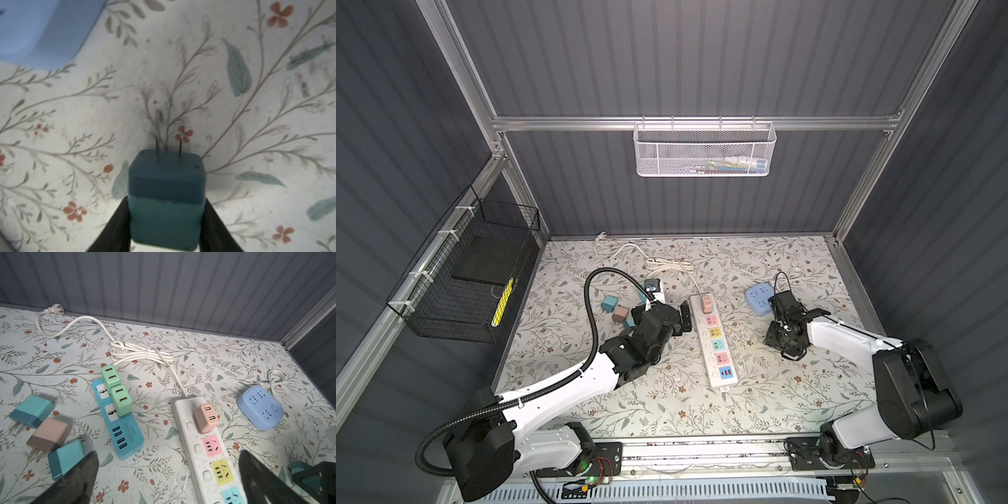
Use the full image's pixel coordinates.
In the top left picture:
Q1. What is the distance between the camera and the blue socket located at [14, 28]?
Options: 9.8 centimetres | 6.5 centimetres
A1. 6.5 centimetres

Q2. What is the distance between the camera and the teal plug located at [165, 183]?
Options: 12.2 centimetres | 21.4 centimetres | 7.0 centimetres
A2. 7.0 centimetres

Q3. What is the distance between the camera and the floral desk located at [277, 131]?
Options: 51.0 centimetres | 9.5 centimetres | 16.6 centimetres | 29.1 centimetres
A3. 9.5 centimetres

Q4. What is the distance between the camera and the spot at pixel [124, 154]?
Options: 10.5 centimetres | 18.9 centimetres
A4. 10.5 centimetres

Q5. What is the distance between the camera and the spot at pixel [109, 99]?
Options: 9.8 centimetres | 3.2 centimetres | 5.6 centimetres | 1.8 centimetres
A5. 9.8 centimetres

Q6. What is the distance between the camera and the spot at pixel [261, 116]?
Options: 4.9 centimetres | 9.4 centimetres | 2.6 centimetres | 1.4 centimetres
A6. 9.4 centimetres

